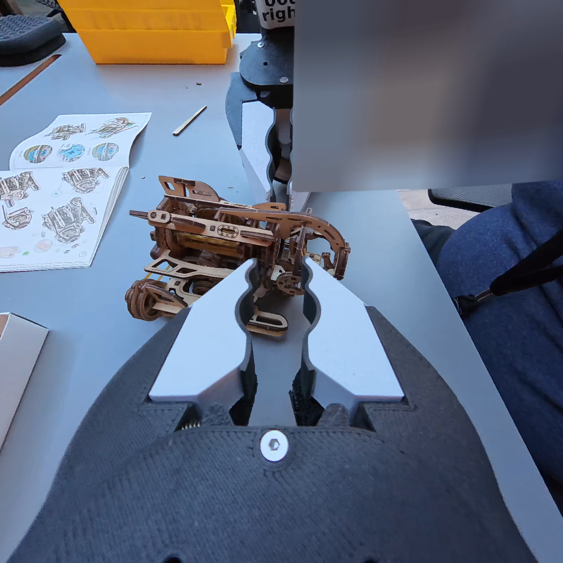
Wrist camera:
Depth estimate for the spot at [29, 92], please. (Unit: millimeters)
Answer:
412 millimetres
closer to camera: the spot at [371, 252] or the spot at [442, 262]?
Answer:
the spot at [371, 252]
How far is the spot at [538, 433] beyond the spot at [352, 535] as seen from the camera? (Unit: millimeters)
Answer:
157 millimetres
What's the straight distance from the spot at [352, 535] over to the spot at [358, 253]? (Unit: millimeters)
Answer:
217 millimetres
Would you say the spot at [358, 253] or the spot at [310, 442] is farther from the camera?
Answer:
the spot at [358, 253]
What is the distance between the spot at [442, 262] and the spot at [538, 433], measured point to point? (Unit: millimeters)
Answer:
180 millimetres
